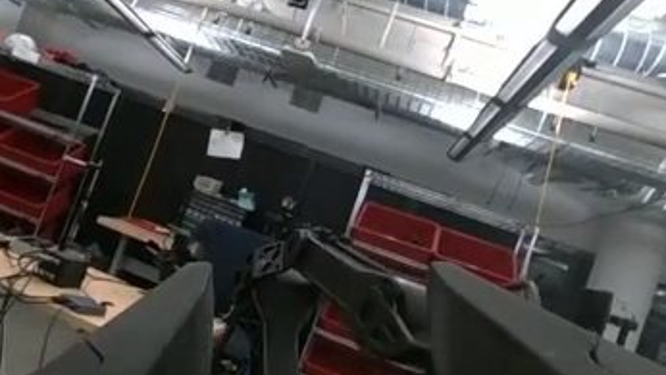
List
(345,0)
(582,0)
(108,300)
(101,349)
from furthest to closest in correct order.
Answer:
1. (345,0)
2. (582,0)
3. (108,300)
4. (101,349)

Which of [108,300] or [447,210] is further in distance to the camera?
[447,210]

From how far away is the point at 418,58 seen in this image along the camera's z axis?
4.42 meters

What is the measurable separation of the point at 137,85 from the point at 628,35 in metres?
3.76

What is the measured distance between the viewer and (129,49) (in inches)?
208.06

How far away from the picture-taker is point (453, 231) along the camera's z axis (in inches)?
180.70

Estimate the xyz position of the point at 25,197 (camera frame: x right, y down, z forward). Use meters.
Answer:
(-2.453, 0.077, 4.733)

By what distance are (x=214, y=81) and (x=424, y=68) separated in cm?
186.2

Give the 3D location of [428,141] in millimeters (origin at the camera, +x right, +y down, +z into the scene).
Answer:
(760, -379, 5214)

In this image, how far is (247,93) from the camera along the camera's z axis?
525.8cm

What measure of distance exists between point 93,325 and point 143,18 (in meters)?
3.82

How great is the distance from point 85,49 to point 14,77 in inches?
27.10

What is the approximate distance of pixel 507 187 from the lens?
202.48 inches

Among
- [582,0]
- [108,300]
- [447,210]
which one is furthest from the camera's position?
[447,210]

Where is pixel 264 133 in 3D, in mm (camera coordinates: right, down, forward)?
(-583, -449, 5171)

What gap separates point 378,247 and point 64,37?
3275 mm

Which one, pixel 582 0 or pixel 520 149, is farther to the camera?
pixel 520 149

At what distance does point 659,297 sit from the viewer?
4.94 m

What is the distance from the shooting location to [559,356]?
0.07m

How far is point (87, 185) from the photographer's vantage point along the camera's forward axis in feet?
16.39

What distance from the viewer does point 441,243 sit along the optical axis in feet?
14.97

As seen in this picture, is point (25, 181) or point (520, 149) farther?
point (520, 149)

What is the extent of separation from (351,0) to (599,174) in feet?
7.89
